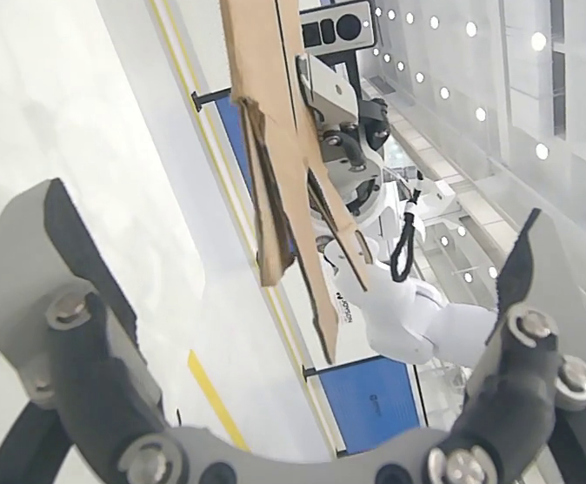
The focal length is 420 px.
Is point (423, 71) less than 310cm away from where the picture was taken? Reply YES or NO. NO.
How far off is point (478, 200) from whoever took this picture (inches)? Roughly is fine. 247in.
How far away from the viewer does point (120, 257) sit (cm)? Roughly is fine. 45cm.
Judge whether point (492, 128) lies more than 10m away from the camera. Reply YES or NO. NO.
